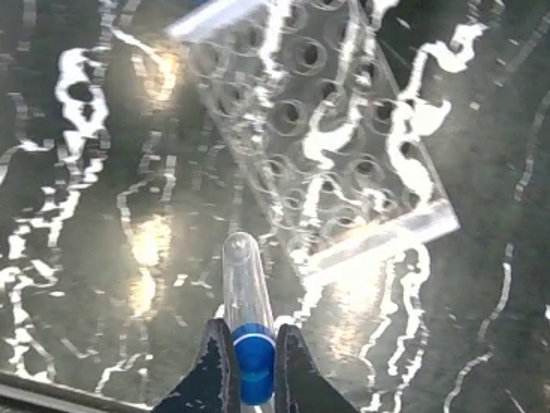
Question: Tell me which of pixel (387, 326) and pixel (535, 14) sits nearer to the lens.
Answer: pixel (535, 14)

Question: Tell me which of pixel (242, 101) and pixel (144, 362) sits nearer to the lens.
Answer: pixel (242, 101)

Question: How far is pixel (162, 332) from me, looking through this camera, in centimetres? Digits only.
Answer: 33.4

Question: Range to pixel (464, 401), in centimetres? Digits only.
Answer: 31.3

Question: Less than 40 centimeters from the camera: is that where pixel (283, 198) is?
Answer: Yes

